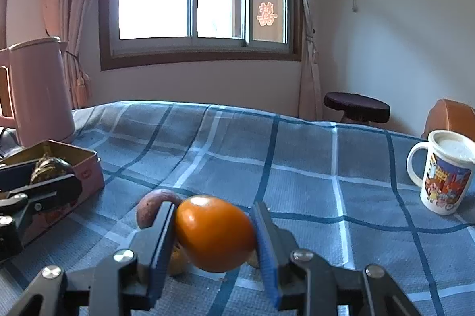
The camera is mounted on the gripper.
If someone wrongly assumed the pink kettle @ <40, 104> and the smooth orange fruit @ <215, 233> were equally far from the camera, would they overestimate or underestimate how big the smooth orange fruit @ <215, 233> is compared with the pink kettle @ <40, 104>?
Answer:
overestimate
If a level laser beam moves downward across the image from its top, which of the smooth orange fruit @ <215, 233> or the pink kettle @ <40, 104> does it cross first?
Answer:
the pink kettle
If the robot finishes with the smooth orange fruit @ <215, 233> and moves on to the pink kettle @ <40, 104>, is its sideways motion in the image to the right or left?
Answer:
left
